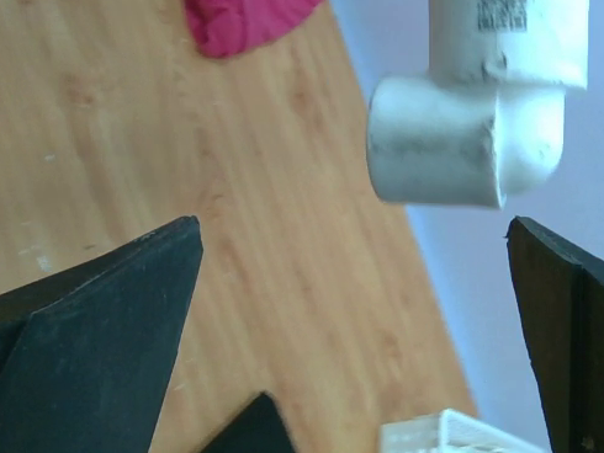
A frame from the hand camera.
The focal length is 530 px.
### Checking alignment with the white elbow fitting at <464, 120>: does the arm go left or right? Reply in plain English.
Easy: right.

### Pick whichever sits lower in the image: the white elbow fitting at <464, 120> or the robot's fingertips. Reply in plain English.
In the image, the robot's fingertips appear lower than the white elbow fitting at <464, 120>.

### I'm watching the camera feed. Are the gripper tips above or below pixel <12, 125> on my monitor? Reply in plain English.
In the picture, the gripper tips are below pixel <12, 125>.

